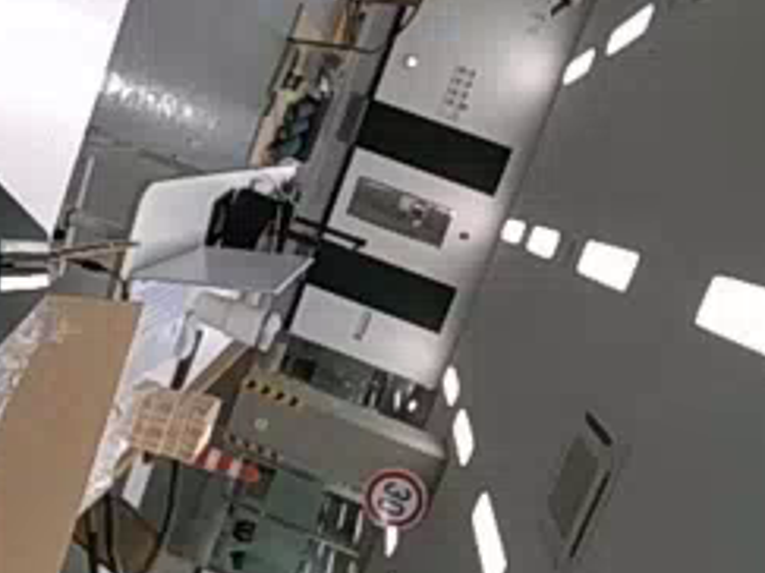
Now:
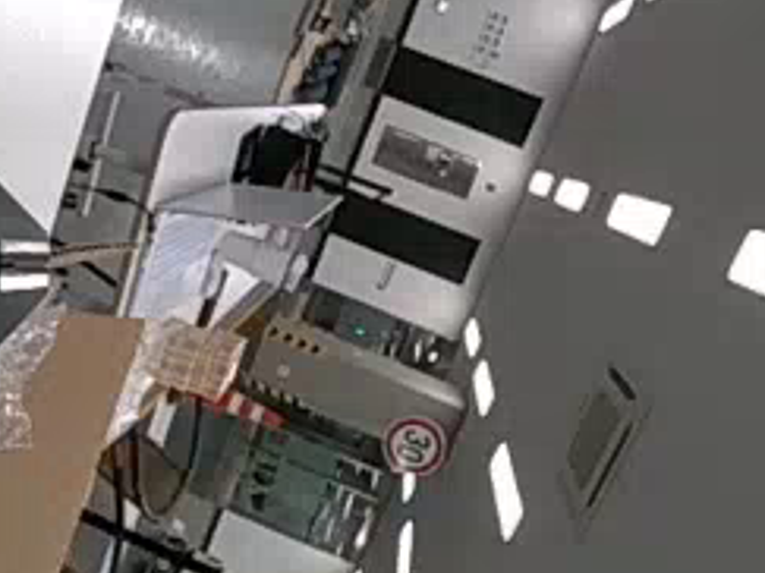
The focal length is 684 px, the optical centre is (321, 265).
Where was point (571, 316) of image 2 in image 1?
[547, 362]
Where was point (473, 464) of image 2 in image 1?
[455, 515]
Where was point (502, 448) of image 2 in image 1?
[483, 498]
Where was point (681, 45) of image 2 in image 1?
[640, 98]
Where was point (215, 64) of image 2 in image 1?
[189, 123]
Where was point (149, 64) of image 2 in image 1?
[124, 125]
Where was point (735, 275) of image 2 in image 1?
[702, 320]
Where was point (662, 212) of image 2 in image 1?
[630, 259]
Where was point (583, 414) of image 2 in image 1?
[562, 461]
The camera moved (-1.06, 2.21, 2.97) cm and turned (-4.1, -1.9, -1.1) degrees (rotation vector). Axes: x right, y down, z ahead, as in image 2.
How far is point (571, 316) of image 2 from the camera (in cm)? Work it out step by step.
Same point in image 1: (547, 362)
Lens distortion: small
Corrected for the turn = (547, 362) rotated by (4.1, 1.9, 1.1) degrees = (569, 318)
Shift in x = 569 - 571 = -2 px, too small to triangulate
Estimated depth ~ 581.4 cm
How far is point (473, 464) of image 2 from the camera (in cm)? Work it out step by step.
Same point in image 1: (455, 515)
Lens distortion: small
Corrected for the turn = (455, 515) rotated by (4.1, 1.9, 1.1) degrees = (471, 465)
Shift in x = 471 - 473 = -2 px, too small to triangulate
Estimated depth ~ 694.7 cm
